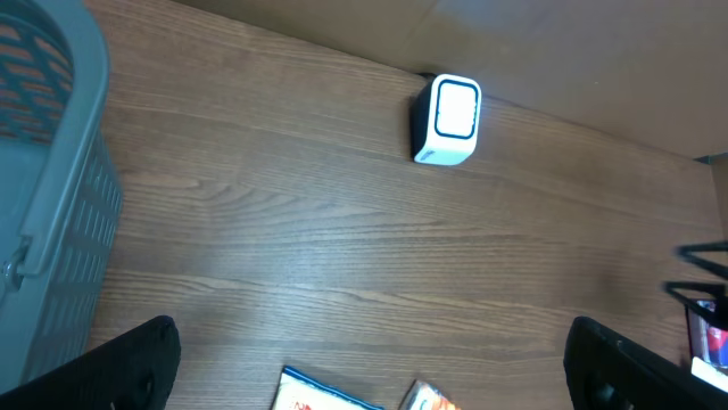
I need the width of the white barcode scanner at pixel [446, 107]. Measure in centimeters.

around 10.6 centimeters

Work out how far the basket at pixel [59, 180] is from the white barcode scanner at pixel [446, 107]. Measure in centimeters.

around 47.5 centimeters

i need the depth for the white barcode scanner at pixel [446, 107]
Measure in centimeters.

around 55.4 centimeters

